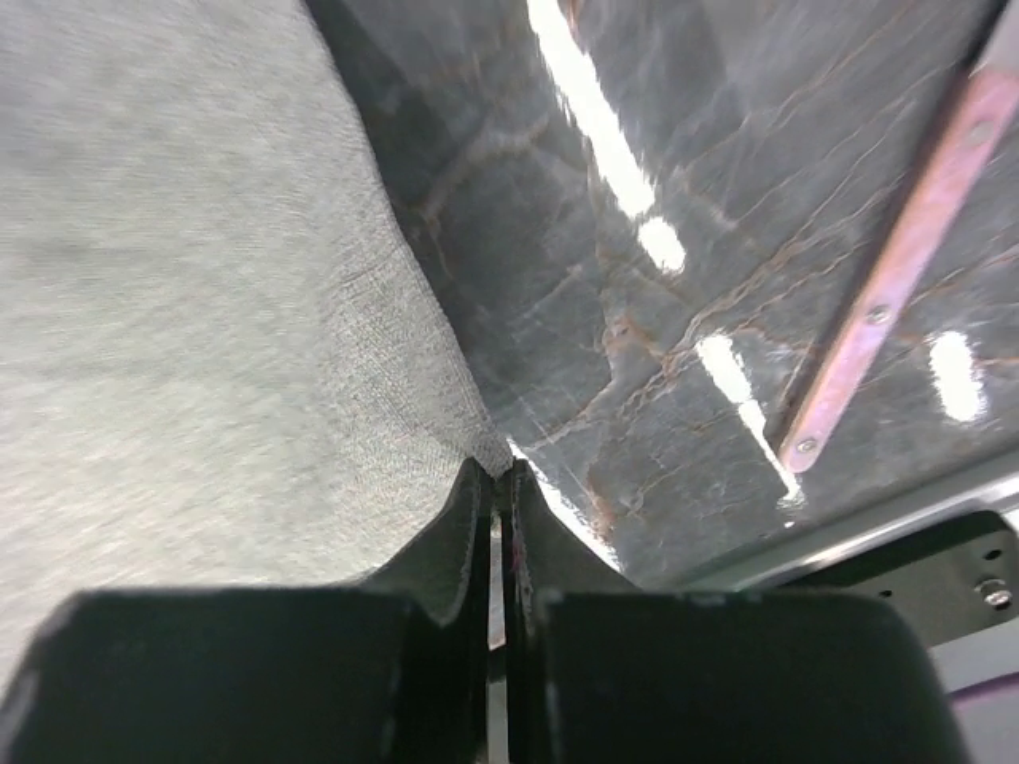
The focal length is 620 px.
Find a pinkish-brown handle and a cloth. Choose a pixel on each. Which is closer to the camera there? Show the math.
Pinkish-brown handle: pixel (981, 115), depth ≈ 13.7 cm
Cloth: pixel (242, 405), depth ≈ 17.4 cm
Depths: 13.7 < 17.4
Closer: pinkish-brown handle
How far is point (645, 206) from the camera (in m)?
0.15
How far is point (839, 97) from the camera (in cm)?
13.8
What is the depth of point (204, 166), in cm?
13.6
